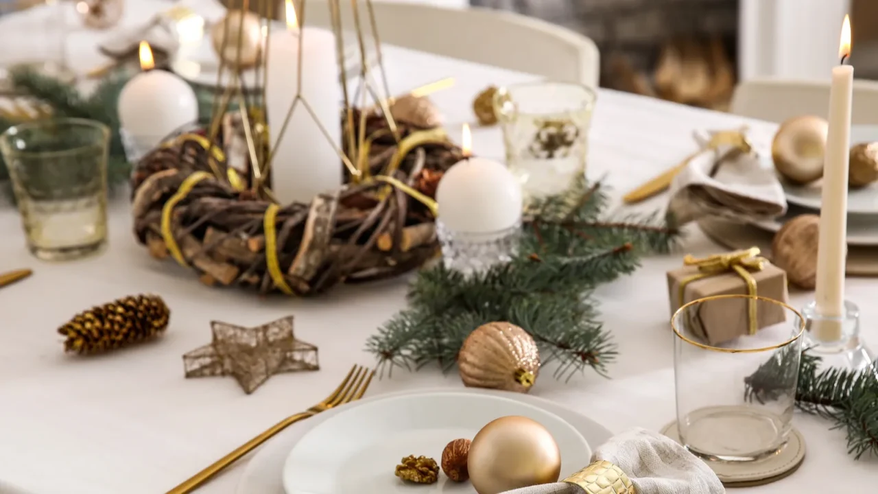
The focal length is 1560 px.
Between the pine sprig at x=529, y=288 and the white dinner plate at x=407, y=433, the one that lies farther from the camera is the pine sprig.
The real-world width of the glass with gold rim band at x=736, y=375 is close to 7.6 centimeters.
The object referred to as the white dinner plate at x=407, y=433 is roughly 18.6 centimeters long.
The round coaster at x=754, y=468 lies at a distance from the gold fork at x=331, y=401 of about 29.3 centimeters.
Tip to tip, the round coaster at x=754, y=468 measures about 8.8 centimeters.
